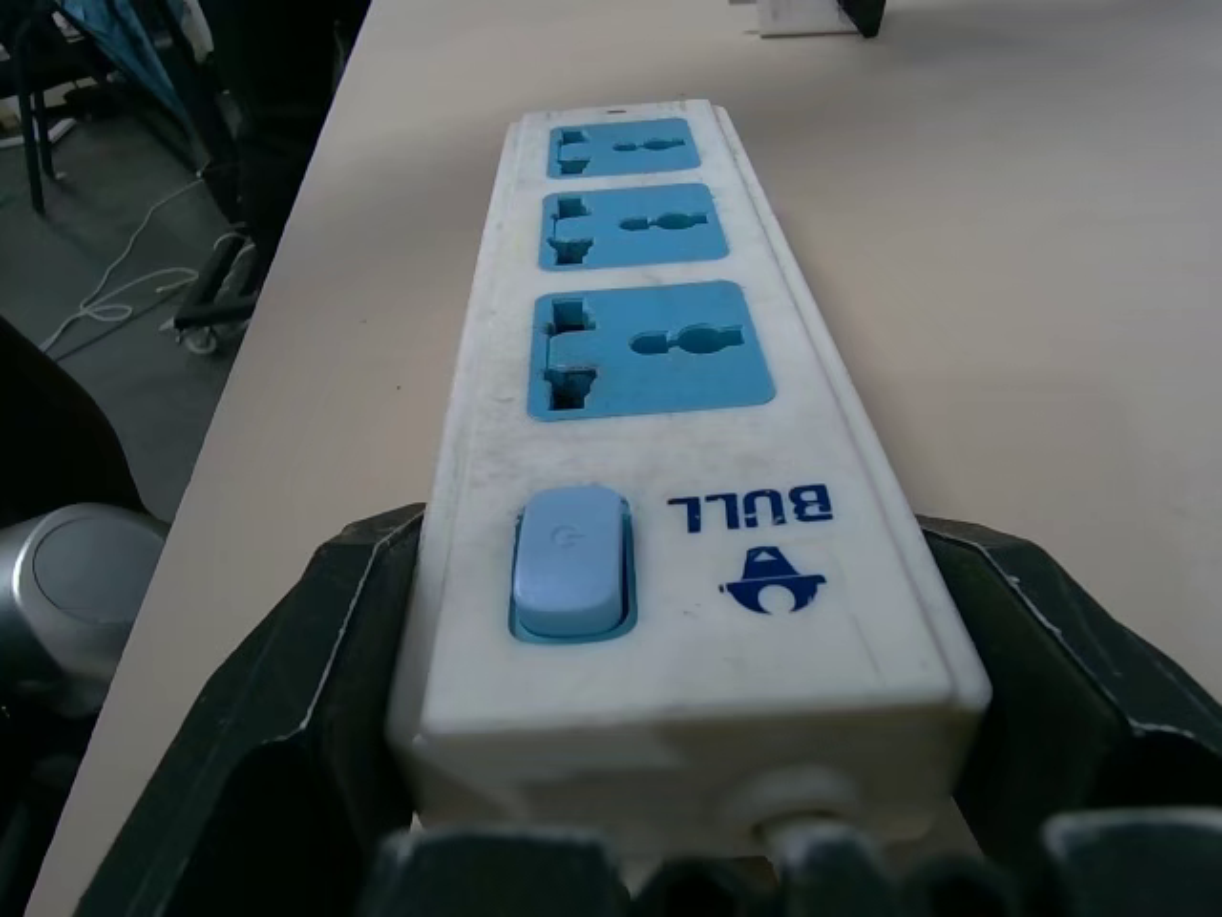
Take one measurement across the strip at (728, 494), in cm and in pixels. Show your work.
True size ~ 5.3 cm
Endpoints: (447, 440), (916, 531)
Size in pixels = sqrt((916 - 447)**2 + (531 - 440)**2) = 478 px
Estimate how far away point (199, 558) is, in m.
0.145
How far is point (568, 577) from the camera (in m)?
0.070
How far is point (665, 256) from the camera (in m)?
0.126
